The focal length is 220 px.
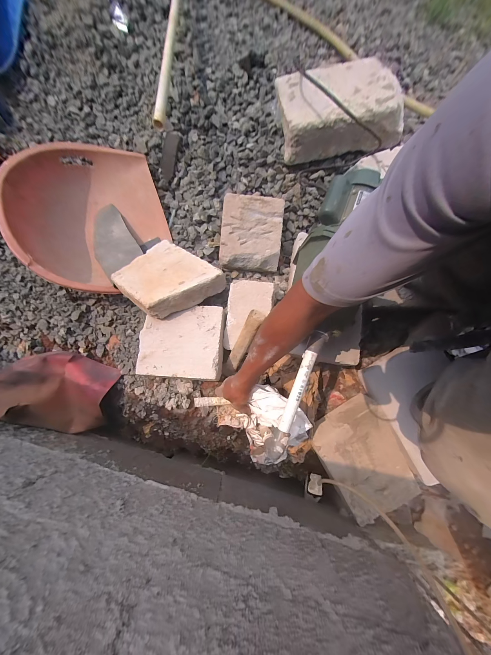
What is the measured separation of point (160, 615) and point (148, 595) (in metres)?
0.03

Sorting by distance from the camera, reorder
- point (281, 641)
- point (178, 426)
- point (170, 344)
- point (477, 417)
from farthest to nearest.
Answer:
point (178, 426)
point (170, 344)
point (281, 641)
point (477, 417)

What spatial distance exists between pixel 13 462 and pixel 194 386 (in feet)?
1.28

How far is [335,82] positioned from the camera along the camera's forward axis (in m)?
0.53

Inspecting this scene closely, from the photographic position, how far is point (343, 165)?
0.60 metres

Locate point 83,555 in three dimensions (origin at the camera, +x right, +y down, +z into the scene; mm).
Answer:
(-219, 307, 295)

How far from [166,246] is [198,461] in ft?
2.24

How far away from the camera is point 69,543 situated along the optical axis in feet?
1.00

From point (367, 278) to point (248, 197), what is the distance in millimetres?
466

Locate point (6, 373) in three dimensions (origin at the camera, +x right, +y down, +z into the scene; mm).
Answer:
(-620, 120, 566)

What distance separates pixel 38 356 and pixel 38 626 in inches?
23.07

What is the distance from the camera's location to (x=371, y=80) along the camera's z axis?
522 millimetres

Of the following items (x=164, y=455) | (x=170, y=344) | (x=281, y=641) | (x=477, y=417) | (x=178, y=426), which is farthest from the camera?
(x=164, y=455)

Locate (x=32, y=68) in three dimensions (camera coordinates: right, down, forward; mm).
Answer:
(-665, -809, 683)

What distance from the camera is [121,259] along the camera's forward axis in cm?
60.3

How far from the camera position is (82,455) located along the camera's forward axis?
55.0 cm

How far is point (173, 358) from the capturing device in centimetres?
55.1

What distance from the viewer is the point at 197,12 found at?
58.0 centimetres

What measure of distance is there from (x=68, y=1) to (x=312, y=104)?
0.73m

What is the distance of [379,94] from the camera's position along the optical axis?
20.06 inches

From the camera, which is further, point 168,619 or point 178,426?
point 178,426

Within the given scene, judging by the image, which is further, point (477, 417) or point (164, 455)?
point (164, 455)
